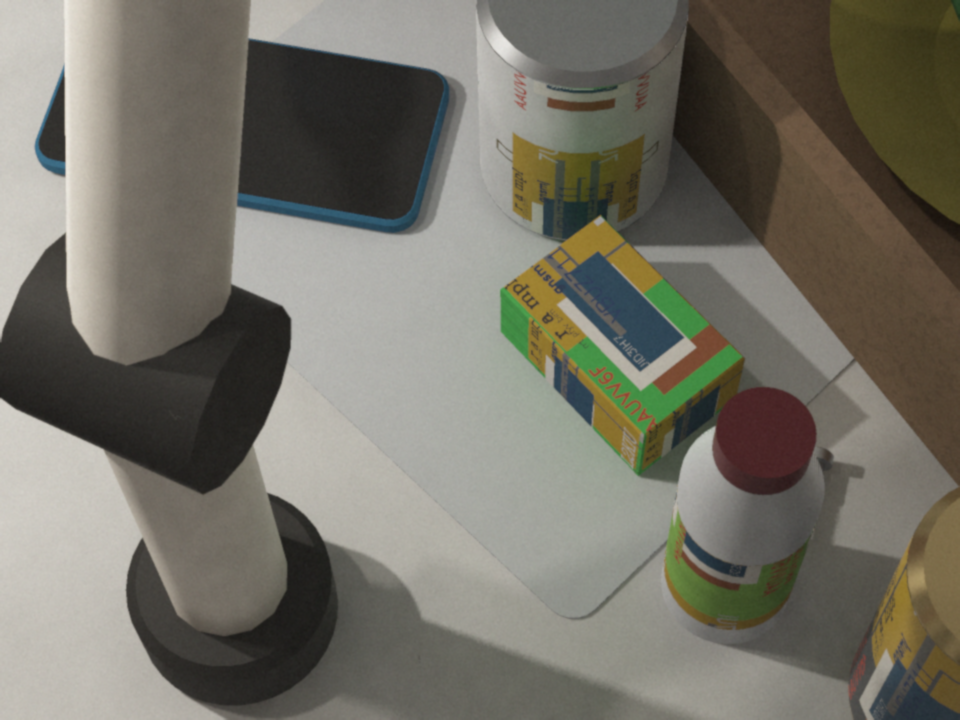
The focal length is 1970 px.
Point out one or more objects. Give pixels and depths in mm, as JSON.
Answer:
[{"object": "bottle", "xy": [743, 517], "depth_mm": 602}]

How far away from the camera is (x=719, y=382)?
2.301 feet

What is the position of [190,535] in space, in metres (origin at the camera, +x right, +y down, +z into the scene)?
(-0.085, 0.052, 0.578)

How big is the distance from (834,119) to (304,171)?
0.212m

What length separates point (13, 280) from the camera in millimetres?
761

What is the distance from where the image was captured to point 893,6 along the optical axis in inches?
31.25

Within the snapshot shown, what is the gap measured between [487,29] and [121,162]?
0.253 metres

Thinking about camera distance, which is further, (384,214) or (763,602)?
(384,214)

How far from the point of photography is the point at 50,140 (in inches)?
30.66

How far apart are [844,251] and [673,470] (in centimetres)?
10.0

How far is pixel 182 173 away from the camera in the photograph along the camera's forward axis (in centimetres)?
45.4

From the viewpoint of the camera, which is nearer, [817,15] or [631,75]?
[631,75]

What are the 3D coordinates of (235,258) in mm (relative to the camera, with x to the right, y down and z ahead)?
(-95, -39, 763)

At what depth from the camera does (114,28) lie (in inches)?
16.73

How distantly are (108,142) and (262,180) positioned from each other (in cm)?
32.2

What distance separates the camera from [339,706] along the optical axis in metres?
0.682

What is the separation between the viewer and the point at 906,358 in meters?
0.699

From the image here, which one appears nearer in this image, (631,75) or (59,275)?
(59,275)
